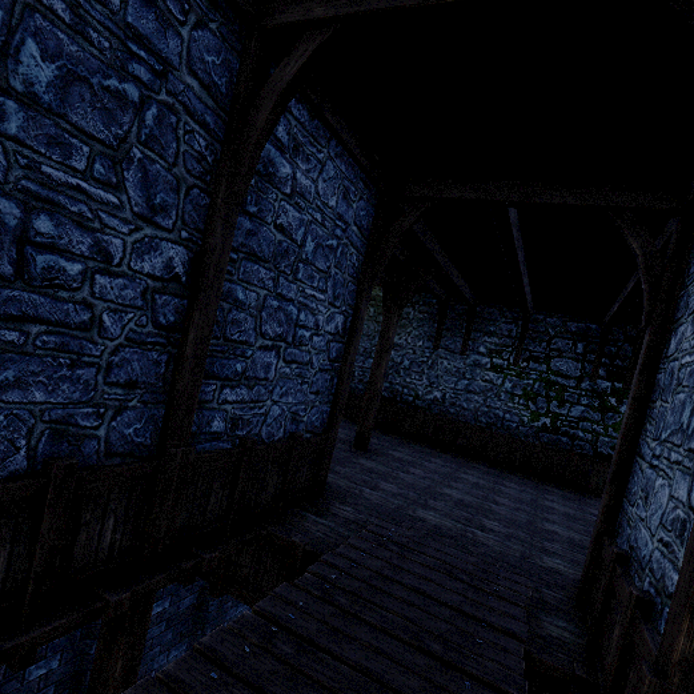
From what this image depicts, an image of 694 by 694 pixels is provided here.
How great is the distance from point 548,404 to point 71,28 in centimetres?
1360

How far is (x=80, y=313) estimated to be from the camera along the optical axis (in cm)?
295

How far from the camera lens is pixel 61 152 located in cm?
270

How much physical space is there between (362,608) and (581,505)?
29.4 ft

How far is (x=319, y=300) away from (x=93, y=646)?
4885 mm

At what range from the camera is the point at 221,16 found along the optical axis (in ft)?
11.6

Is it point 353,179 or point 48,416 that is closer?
point 48,416

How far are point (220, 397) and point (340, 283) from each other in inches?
99.3

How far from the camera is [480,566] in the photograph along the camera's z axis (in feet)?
16.1

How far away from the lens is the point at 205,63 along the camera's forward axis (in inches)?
138

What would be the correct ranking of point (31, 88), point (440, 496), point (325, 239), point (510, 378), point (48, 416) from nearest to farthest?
1. point (31, 88)
2. point (48, 416)
3. point (325, 239)
4. point (440, 496)
5. point (510, 378)

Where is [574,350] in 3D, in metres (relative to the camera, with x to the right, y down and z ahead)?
(6.97, 0.15, 13.01)

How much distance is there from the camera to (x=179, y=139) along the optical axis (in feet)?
11.1

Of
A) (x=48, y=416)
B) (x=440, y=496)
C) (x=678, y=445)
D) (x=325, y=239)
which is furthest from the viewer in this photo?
(x=440, y=496)

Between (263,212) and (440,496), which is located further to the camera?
(440,496)

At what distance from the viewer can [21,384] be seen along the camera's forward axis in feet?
8.84

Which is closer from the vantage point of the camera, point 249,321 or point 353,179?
point 249,321

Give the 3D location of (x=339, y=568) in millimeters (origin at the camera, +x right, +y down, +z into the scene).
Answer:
(-83, 2228, 4135)

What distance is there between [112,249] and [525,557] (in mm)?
6432

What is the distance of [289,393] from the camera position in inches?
214

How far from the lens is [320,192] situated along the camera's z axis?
17.0ft

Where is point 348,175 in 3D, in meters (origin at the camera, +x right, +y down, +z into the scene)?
(0.02, -2.20, 5.68)

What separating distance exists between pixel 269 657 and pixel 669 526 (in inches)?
121
